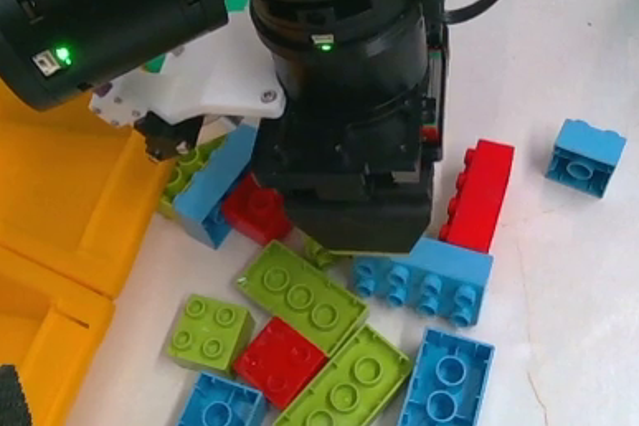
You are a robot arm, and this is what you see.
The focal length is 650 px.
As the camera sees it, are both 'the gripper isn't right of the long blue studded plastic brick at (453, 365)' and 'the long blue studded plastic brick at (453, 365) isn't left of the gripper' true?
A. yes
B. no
A. yes
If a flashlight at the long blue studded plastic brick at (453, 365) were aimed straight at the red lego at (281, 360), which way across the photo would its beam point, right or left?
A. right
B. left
B. left
